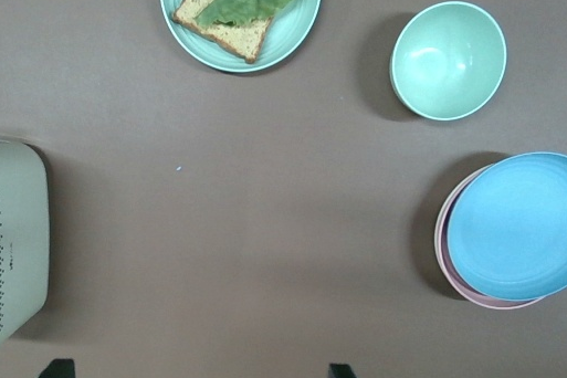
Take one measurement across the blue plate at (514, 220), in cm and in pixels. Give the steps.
Actual size ≈ 19.1 cm
Edge pixels: (513, 157), (513, 300)
Apparent size = 300 - 157 = 143 px
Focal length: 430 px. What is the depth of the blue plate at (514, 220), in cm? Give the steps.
Depth = focal length · actual size / apparent size = 430 · 19.1 / 143 = 57.4 cm
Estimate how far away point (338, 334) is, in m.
0.627
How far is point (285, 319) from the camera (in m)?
0.625
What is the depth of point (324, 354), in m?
0.633
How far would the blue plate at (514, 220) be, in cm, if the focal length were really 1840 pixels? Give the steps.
Depth = focal length · actual size / apparent size = 1840 · 19.1 / 143 = 245.8 cm
